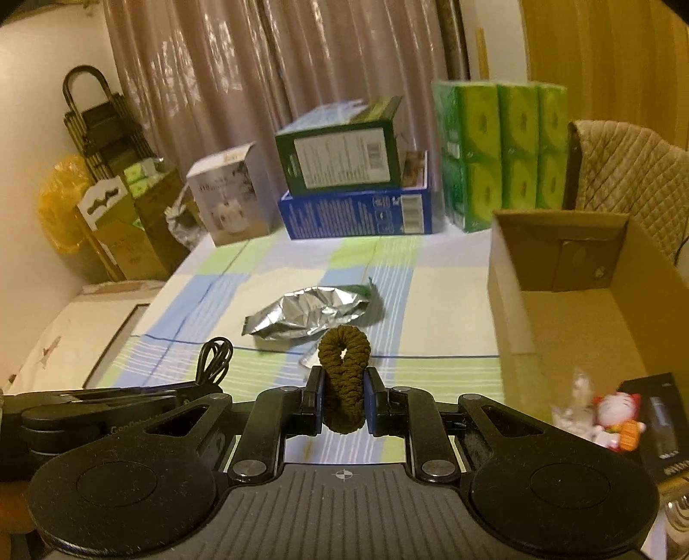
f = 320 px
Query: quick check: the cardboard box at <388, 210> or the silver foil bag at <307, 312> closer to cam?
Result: silver foil bag
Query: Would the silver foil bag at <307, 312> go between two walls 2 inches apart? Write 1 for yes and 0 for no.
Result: 0
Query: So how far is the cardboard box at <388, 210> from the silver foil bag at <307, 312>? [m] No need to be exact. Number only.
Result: 0.24
